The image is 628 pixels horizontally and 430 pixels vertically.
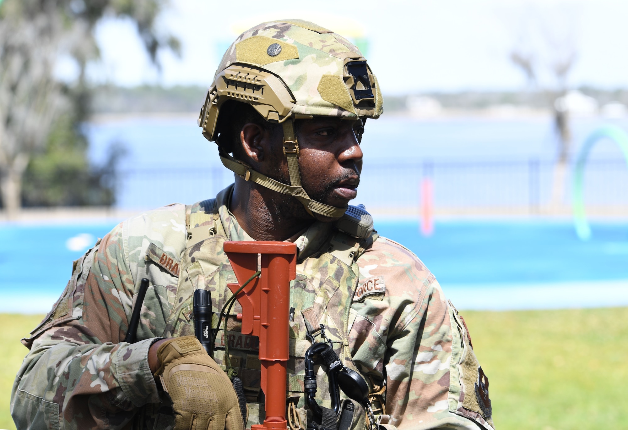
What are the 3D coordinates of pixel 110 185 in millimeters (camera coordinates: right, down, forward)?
(-6173, -890, 21844)

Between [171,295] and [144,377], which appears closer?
[144,377]

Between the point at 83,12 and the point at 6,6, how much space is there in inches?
78.8

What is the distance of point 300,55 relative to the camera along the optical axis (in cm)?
243

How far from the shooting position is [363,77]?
2443 mm

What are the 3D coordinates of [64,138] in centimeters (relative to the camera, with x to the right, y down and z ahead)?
(-764, -234, 2205)

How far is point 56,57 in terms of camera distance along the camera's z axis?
19688 mm

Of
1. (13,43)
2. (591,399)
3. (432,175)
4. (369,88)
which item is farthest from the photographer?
(432,175)

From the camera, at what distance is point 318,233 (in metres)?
2.55

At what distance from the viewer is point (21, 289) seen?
39.3 feet

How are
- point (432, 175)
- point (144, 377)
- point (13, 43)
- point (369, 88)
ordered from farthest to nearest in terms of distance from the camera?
point (432, 175) > point (13, 43) > point (369, 88) > point (144, 377)

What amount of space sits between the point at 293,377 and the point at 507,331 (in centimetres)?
653

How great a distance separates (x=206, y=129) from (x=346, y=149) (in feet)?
1.73

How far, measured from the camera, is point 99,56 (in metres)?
20.3

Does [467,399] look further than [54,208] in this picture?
No

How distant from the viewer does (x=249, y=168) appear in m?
2.53

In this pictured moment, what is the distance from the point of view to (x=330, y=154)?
2398 millimetres

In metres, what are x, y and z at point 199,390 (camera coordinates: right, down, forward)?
(-0.31, 0.47, 1.94)

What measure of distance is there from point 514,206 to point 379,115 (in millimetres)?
17820

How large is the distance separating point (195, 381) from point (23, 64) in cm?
1958

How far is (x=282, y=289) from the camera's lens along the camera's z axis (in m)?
2.14

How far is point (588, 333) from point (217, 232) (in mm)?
6764

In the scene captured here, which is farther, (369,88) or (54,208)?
(54,208)
